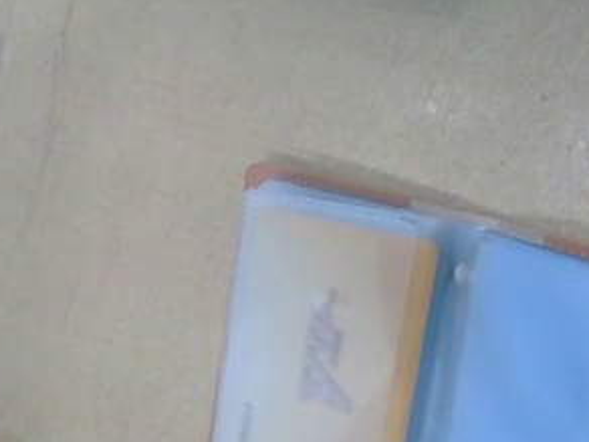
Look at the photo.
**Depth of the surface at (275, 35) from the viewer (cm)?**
Its depth is about 28.0 centimeters.

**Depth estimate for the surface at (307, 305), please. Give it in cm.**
The surface at (307, 305) sits about 24.1 centimeters away.

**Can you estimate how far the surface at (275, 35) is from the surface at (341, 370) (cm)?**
That's roughly 10.8 centimeters.

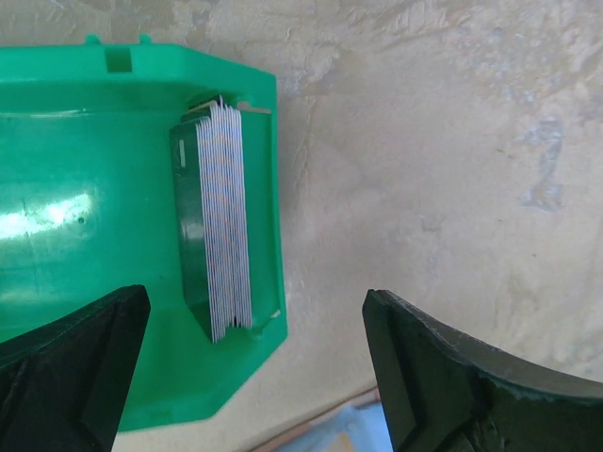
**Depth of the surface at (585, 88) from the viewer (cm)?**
Its depth is about 24.8 centimeters.

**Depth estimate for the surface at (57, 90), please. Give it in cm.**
The surface at (57, 90) sits about 12.6 centimeters away.

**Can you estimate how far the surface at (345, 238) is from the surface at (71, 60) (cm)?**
That's roughly 15.5 centimeters.

